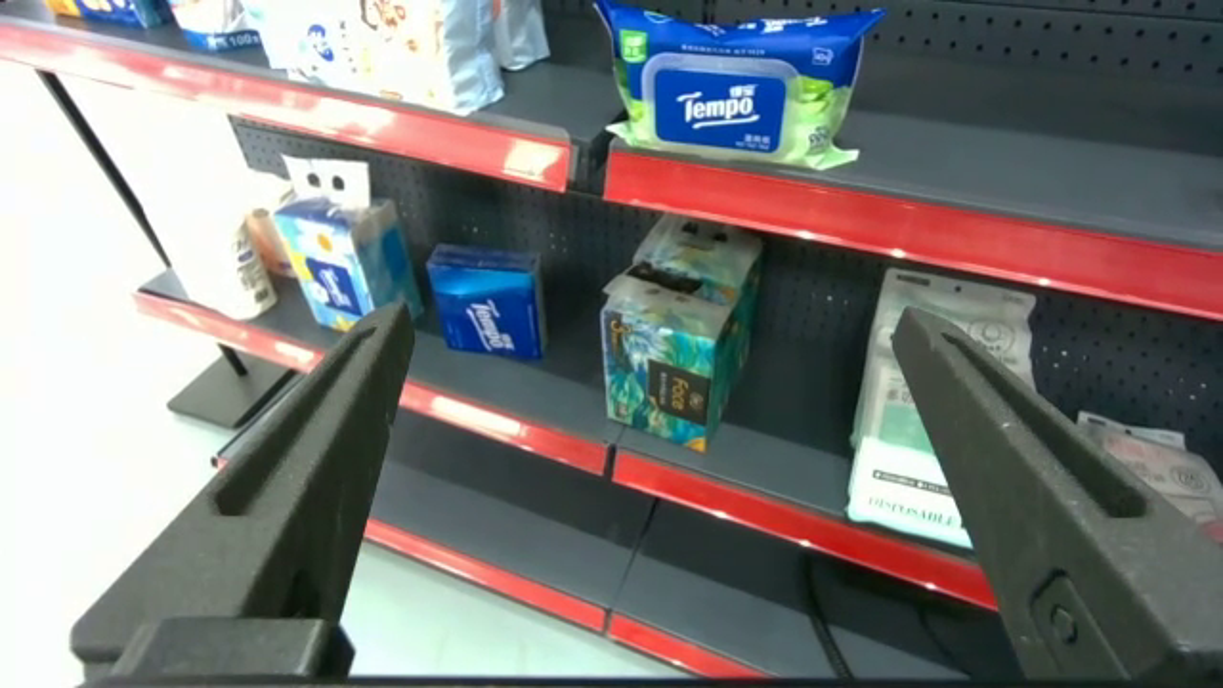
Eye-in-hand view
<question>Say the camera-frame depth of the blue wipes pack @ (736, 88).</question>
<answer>About 43.9cm</answer>
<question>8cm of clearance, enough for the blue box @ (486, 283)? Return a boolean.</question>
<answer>False</answer>
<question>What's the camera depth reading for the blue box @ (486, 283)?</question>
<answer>About 80.2cm</answer>
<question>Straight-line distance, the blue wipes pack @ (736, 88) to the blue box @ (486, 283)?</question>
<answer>About 44.9cm</answer>
